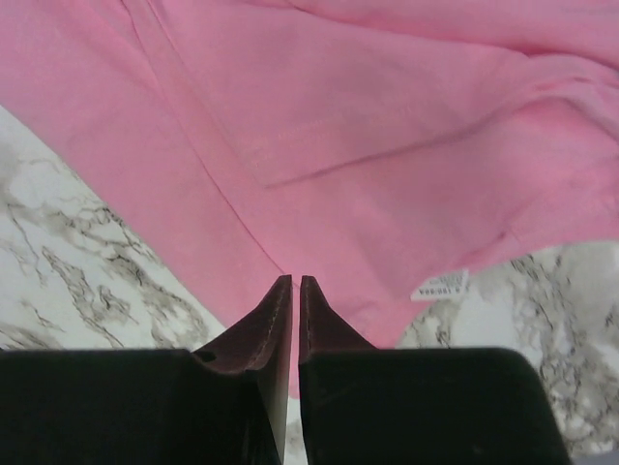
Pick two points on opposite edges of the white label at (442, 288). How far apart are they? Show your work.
Actual span ≈ 3.3 cm
Edges: (410, 296), (467, 282)
Apparent span = √((467 − 410)² + (296 − 282)²) = 59 px
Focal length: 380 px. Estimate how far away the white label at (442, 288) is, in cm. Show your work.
Distance = focal length × actual span ÷ apparent span = 380 × 3.3 ÷ 59 = 21.3 cm
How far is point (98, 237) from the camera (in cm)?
23.0
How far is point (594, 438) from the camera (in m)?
0.268
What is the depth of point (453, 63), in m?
0.155
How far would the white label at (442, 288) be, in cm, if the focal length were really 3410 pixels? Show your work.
Distance = focal length × actual span ÷ apparent span = 3410 × 3.3 ÷ 59 = 190.7 cm
